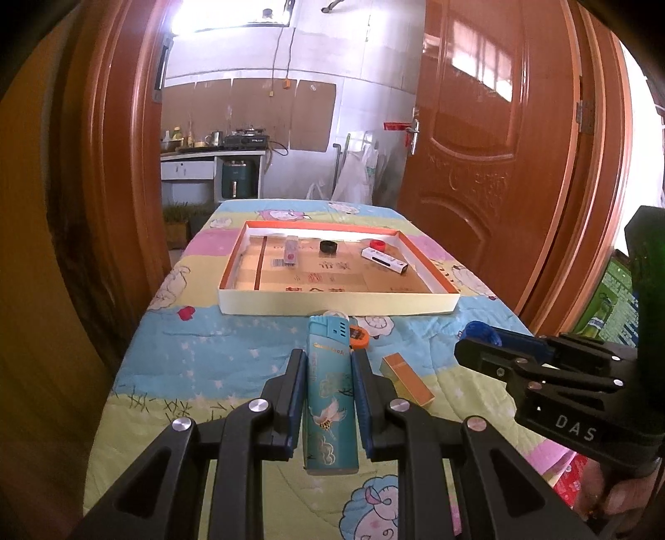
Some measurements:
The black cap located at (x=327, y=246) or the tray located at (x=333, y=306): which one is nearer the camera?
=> Closer: the tray
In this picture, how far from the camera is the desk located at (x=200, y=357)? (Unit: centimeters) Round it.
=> I'd estimate 21cm.
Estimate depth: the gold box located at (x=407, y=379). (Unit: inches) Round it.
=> It's roughly 8in from the lens.
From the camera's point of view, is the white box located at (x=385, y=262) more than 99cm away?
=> nope
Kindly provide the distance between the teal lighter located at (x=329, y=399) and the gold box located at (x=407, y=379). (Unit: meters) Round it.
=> Approximately 0.12m.
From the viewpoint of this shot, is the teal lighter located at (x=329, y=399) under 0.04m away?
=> nope
